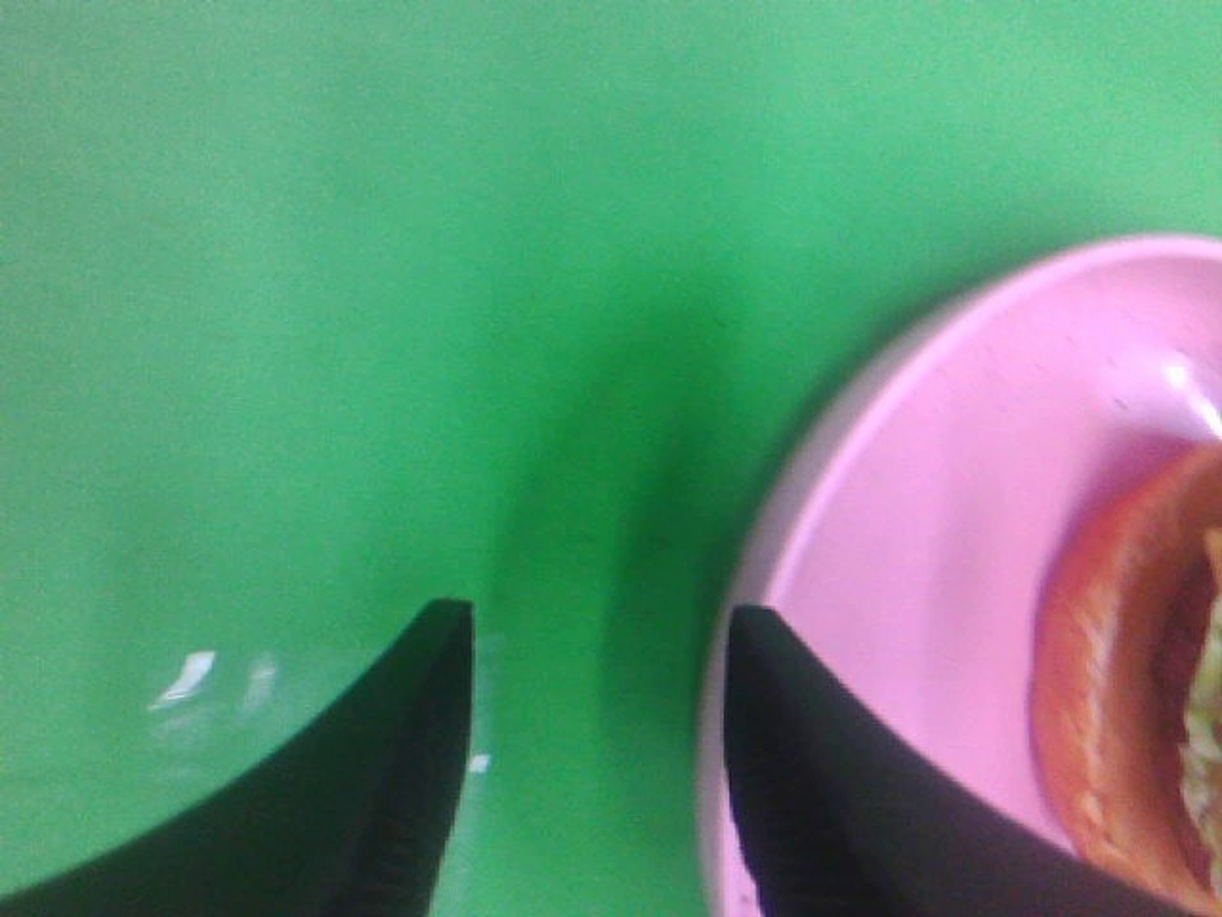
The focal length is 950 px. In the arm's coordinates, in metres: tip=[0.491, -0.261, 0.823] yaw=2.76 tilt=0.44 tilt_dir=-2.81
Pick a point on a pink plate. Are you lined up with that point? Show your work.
Pink plate: pixel (917, 516)
Spot straight below the gripper: (493, 562)
Offset right in the picture ≈ 0.087 m
Offset up in the picture ≈ 0.006 m
Picture right, in the arm's axes = (cos(yaw), sin(yaw)) = (cos(2.76), sin(2.76)) = (-0.928, 0.372)
Picture up, in the arm's axes = (-sin(yaw), cos(yaw)) = (-0.372, -0.928)
Move = offset right × picture right + offset up × picture up = 0.087 × (-0.928, 0.372) + 0.006 × (-0.372, -0.928) = (-0.083, 0.027) m
New position = tip + move = (0.491, -0.261) + (-0.083, 0.027) = (0.408, -0.234) m
Length of the move = √((-0.083)² + 0.027²) = 0.087 m
Lined up (within 0.02 m)? 0.087 ≥ 0.02, so no
